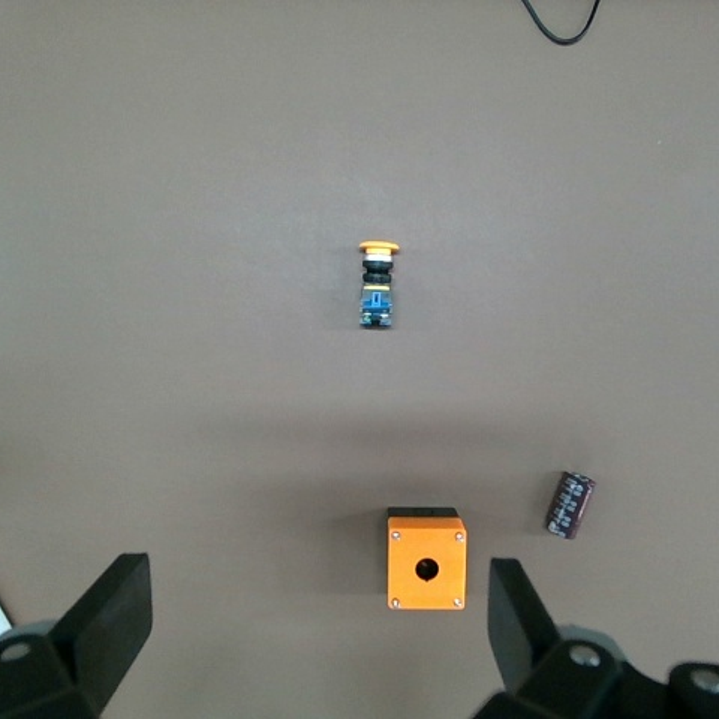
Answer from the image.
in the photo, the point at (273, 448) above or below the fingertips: above
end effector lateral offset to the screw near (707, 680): right by 6.7 centimeters
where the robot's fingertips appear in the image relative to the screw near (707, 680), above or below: above
